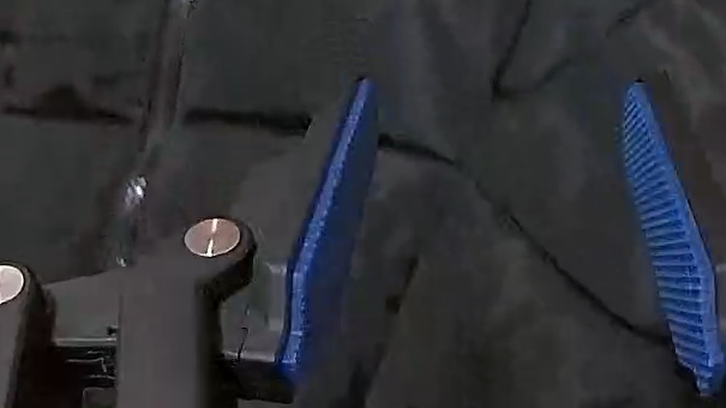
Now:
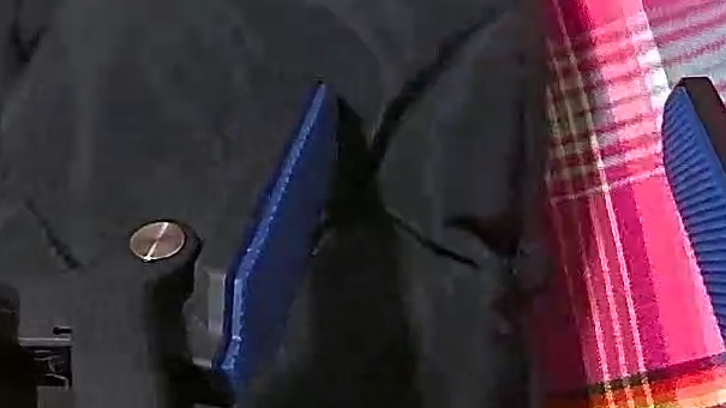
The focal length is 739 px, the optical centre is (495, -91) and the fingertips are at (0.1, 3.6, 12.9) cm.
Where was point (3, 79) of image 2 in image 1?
[475, 108]
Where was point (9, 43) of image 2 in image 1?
[488, 81]
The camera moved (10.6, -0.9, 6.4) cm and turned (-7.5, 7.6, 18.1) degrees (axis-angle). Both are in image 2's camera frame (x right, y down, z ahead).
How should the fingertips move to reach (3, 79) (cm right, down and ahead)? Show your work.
Same point in image 1: (475, 108)
Lens distortion: too large to triangulate
Estimated depth ≈ 15.3 cm
Right of the camera ≈ -12.5 cm
Down from the camera ≈ 4.3 cm
Offset = (right, down, depth) - fingertips = (-12.5, 4.3, 15.3) - (0.1, 3.6, 12.9) = (-12.6, 0.7, 2.4) cm
Between the fingers? no
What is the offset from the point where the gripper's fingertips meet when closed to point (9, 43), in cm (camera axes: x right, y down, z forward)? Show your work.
Same point in image 1: (488, 81)
Lens distortion: too large to triangulate
Estimated depth ≈ 15.7 cm
Right of the camera ≈ -12.4 cm
Down from the camera ≈ 3.4 cm
Offset = (right, down, depth) - fingertips = (-12.4, 3.4, 15.7) - (0.1, 3.6, 12.9) = (-12.5, -0.2, 2.8) cm
Between the fingers? no
